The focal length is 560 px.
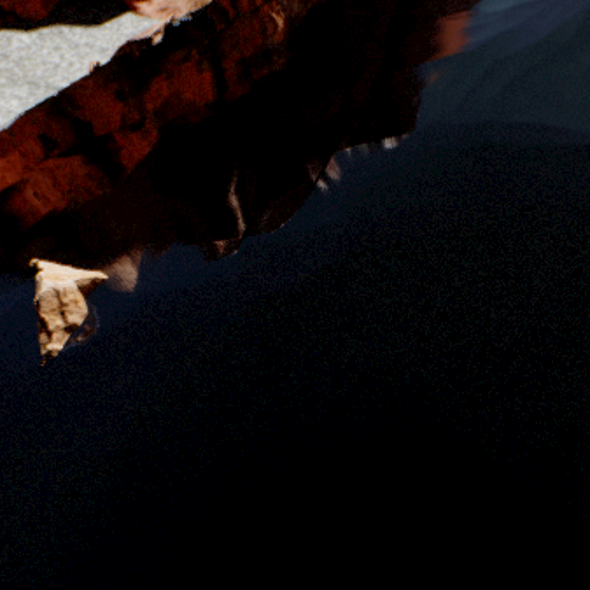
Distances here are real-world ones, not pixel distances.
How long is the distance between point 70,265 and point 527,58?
12.3m

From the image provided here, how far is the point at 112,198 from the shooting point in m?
16.3

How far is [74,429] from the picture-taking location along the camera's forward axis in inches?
404

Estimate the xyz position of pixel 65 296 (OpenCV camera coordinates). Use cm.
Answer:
(-515, 9, 1245)

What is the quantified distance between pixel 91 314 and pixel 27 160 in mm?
10870

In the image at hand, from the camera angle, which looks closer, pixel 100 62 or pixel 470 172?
pixel 470 172

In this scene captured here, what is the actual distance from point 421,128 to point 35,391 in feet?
34.0

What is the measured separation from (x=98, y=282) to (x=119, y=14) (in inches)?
754

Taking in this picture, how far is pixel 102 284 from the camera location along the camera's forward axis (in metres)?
13.4

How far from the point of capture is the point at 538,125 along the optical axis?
1212cm

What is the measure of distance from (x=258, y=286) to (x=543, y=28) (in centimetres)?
1003

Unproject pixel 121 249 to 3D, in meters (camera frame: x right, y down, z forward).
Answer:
(-4.40, -1.08, 14.22)

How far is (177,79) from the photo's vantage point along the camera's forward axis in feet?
69.4

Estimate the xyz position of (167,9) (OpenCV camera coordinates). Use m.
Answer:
(-5.87, -12.80, 26.74)

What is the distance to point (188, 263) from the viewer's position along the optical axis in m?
12.8

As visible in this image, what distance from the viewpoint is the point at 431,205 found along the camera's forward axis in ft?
37.4

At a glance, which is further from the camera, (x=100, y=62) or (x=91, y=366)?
(x=100, y=62)

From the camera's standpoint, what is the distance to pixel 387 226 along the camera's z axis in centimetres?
1139

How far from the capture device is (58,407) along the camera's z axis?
10841mm

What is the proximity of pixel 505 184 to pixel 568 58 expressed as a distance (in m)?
4.62
